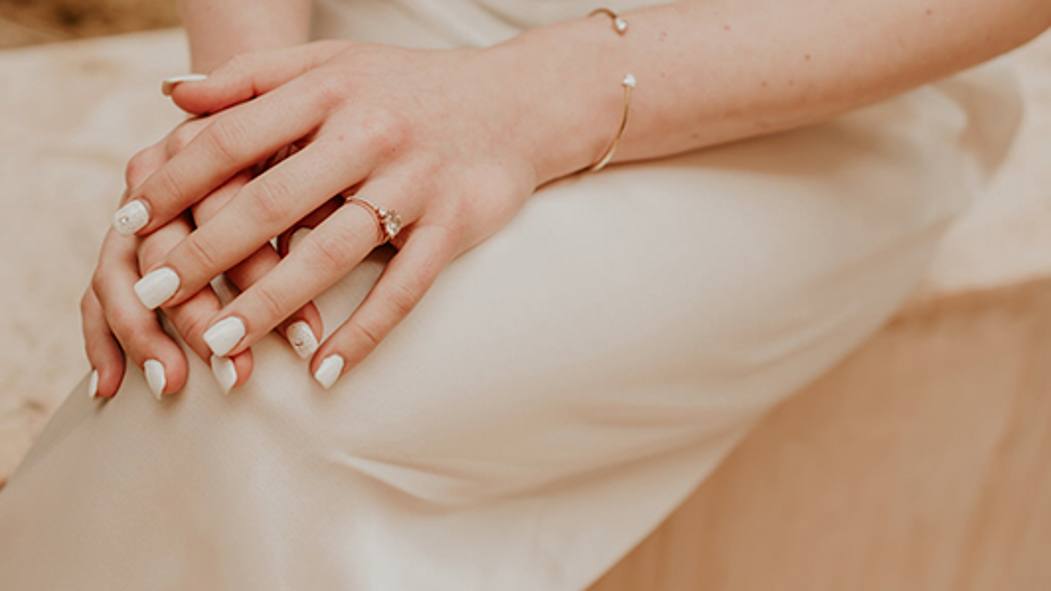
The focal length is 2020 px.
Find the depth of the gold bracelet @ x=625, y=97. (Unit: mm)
788 mm, roughly.
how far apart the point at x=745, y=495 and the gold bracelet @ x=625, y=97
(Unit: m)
Looks like 0.301 m.
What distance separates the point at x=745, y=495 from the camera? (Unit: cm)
Somewhere near 101.5 cm.
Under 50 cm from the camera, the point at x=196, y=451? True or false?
false
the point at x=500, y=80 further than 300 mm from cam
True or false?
true
